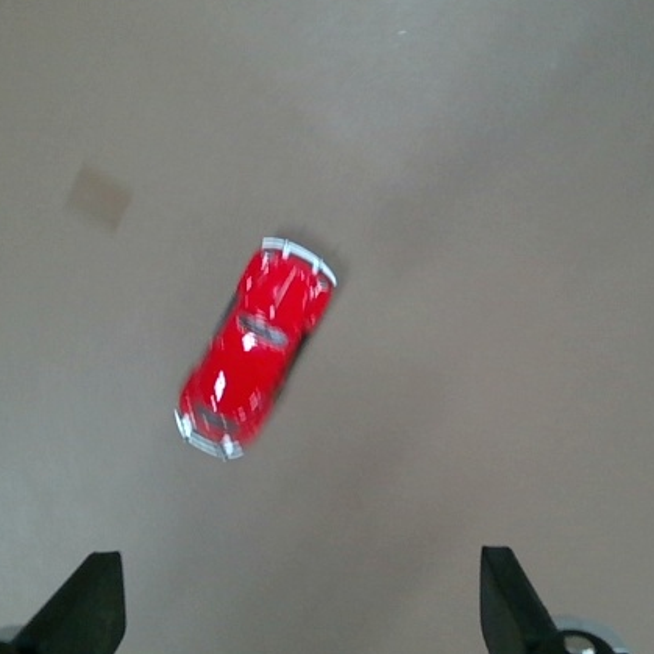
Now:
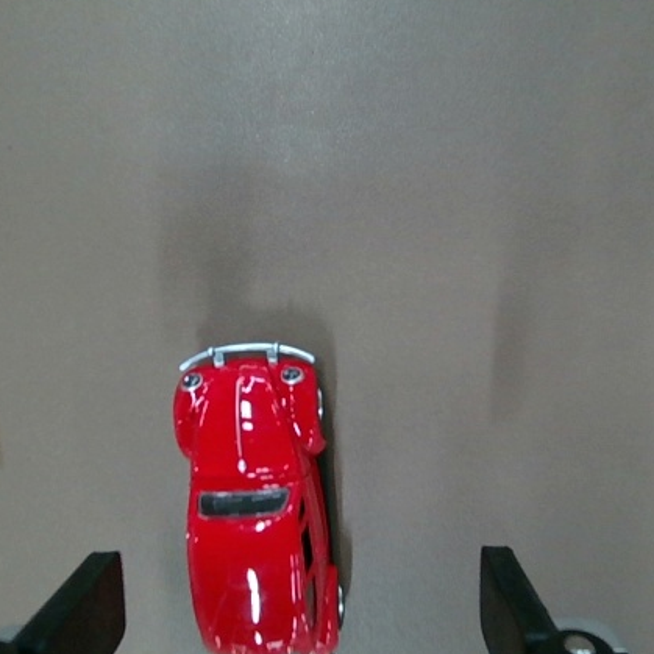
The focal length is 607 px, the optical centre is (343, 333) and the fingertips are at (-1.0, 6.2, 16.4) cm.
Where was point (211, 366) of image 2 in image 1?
[280, 253]
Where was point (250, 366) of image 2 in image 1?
[301, 267]
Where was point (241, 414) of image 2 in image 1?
[284, 290]
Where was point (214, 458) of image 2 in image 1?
[259, 303]
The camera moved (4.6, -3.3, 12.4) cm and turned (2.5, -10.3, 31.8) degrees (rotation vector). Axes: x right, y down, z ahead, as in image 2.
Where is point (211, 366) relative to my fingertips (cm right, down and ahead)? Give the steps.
In image 1: (280, 253)
Lens distortion: small
Without the rotation = (280, 253) rotated by (-2.5, 10.3, -31.8) degrees = (359, 294)
Shift in x = 359 - 211 = 148 px
Pixels from centre = 359 - 343 = 16 px
Depth = (focal length · move right - pixels from centre · move ahead) / shift = (607 · 4.6 - 16 · 12.4) / 148 = (2792.2 - 198.4) / 148 = 2593.8 / 148 = 17.5 cm
Right of the camera = (x - centre x) · depth / focal length = (211 - 343) · 17.5 / 607 = -3.8 cm
Down from the camera = (y - centre y) · depth / focal length = (366 - 333) · 17.5 / 607 = 1.0 cm
Offset = (right, down, depth) - fingertips = (-3.8, 1.0, 17.5) - (-1.0, 6.2, 16.4) = (-2.8, -5.2, 1.1) cm
Between the fingers? no
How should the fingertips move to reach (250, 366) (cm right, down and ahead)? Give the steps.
In image 1: (301, 267)
Lens distortion: small
Without the rotation = (301, 267) rotated by (-2.5, 10.3, -31.8) degrees = (384, 295)
Shift in x = 384 - 250 = 134 px
Pixels from centre = 384 - 343 = 41 px
Depth = (focal length · move right - pixels from centre · move ahead) / shift = (607 · 4.6 - 41 · 12.4) / 134 = (2792.2 - 508.4) / 134 = 2283.8 / 134 = 17.0 cm
Right of the camera = (x - centre x) · depth / focal length = (250 - 343) · 17.0 / 607 = -2.6 cm
Down from the camera = (y - centre y) · depth / focal length = (366 - 333) · 17.0 / 607 = 0.9 cm
Offset = (right, down, depth) - fingertips = (-2.6, 0.9, 17.0) - (-1.0, 6.2, 16.4) = (-1.6, -5.3, 0.6) cm
Between the fingers? no
